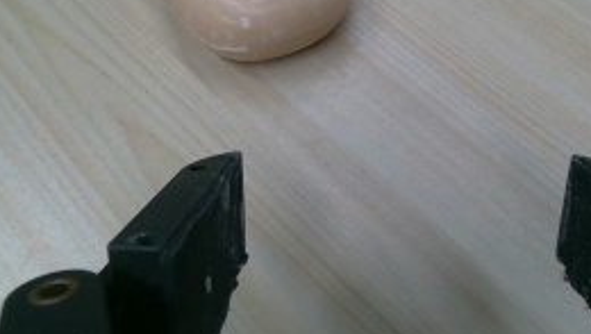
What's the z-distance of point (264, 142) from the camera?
15 centimeters
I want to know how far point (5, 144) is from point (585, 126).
17 centimeters
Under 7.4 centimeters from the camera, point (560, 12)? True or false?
false
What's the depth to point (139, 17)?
17 centimeters
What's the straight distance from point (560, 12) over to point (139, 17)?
14 centimeters
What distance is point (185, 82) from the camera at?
16 centimeters
